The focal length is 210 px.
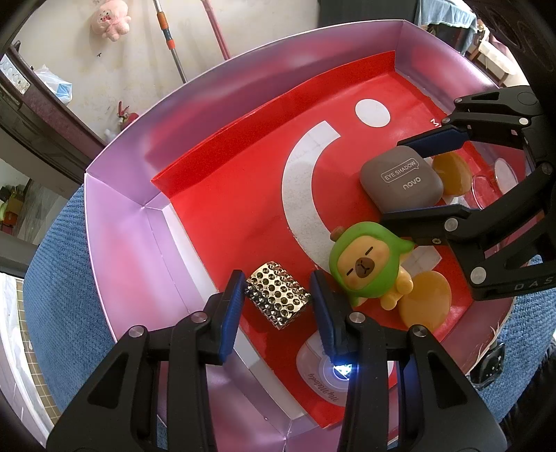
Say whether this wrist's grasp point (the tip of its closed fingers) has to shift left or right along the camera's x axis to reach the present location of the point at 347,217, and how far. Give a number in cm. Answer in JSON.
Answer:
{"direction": "right", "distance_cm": 5.1}

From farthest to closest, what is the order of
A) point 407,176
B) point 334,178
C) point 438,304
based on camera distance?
point 334,178 > point 407,176 > point 438,304

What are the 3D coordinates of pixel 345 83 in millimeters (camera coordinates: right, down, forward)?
(67, -136, 167)

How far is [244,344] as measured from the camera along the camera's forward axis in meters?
0.132

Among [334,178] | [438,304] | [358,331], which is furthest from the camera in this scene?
[334,178]

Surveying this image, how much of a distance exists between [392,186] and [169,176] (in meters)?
0.166

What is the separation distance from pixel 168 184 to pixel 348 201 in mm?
142

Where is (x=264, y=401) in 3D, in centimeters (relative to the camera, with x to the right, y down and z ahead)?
(-0.9, 13.2, 11.8)

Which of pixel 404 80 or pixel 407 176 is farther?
pixel 404 80

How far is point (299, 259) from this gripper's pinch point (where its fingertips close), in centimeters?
2.4

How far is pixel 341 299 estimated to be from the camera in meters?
0.096

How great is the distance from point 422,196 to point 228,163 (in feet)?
0.489

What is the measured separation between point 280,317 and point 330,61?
0.206m

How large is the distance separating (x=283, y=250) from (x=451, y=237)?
10.6 centimetres

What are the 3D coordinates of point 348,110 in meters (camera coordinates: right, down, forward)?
(0.066, -0.105, 0.169)

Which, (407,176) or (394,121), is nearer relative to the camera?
(407,176)

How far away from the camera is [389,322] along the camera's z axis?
12.1cm

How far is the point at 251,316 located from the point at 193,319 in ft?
0.224

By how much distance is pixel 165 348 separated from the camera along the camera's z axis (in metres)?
0.063

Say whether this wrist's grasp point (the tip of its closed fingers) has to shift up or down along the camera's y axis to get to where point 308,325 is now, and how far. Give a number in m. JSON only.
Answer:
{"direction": "down", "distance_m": 0.033}

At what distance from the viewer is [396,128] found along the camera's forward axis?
15.9cm

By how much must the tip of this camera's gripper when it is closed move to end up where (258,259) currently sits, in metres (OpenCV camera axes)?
(-0.012, -0.010, 0.018)

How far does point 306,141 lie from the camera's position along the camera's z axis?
0.166 metres

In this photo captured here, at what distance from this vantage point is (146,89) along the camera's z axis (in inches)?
30.90

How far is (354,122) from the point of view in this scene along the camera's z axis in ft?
0.543

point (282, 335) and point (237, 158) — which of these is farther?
point (237, 158)

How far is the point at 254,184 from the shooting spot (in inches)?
6.37
